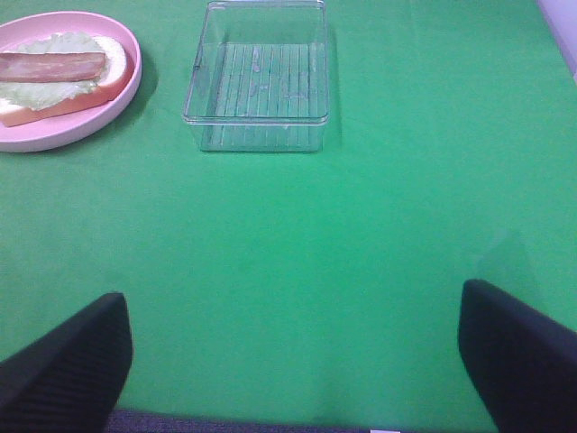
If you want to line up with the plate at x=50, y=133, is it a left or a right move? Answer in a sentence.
To bring the tool in line with the plate at x=50, y=133, nudge it left.
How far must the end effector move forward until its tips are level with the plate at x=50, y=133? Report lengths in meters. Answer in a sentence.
Depth-wise, along the approach, the plate at x=50, y=133 lies in front of the fingers by 0.322 m.
